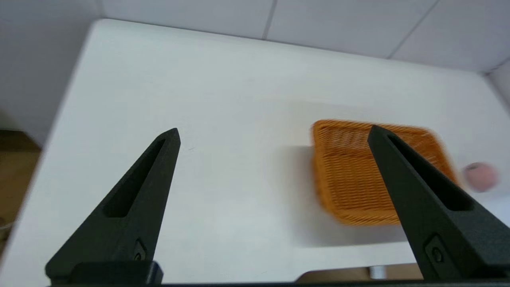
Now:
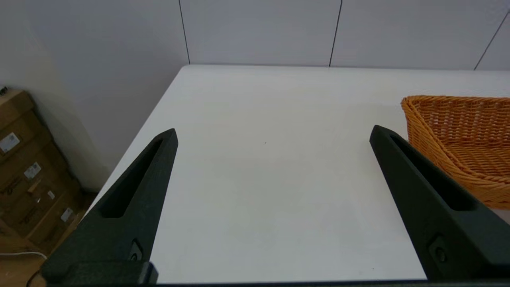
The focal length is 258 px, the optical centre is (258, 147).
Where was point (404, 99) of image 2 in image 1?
[316, 123]
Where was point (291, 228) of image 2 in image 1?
[205, 239]
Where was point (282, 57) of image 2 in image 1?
[216, 25]
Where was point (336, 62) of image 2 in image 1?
[271, 35]
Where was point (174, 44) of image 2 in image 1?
out of view
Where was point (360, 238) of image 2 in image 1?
[257, 245]
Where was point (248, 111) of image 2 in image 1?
[174, 103]
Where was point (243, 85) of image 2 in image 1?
[170, 62]
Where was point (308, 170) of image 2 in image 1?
[225, 180]
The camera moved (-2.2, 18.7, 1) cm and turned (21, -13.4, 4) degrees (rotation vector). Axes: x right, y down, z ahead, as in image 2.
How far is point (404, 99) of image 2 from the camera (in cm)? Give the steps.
Same point in image 1: (316, 123)
Lens distortion: small
Corrected for the turn = (316, 123) rotated by (-21, 13.4, -4) degrees = (389, 215)
Disparity in y = 215 − 99 = 116 px
Pixels from centre = 215 − 147 = 68 px
Depth = (focal length × move down − pixels from centre × move ahead) ÷ disparity = (258 × 18.7 − 68 × 1) ÷ 116 = (4824.6 − 68) ÷ 116 = 4756.6 ÷ 116 = 41.0 cm
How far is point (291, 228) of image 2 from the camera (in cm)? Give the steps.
Same point in image 1: (205, 239)
Lens distortion: small
Corrected for the turn = (205, 239) rotated by (-21, 13.4, -4) degrees = (273, 367)
Disparity in y = 367 − 228 = 139 px
Pixels from centre = 367 − 147 = 220 px
Depth = (focal length × move down − pixels from centre × move ahead) ÷ disparity = (258 × 18.7 − 220 × 1) ÷ 139 = (4824.6 − 220) ÷ 139 = 4604.6 ÷ 139 = 33.1 cm
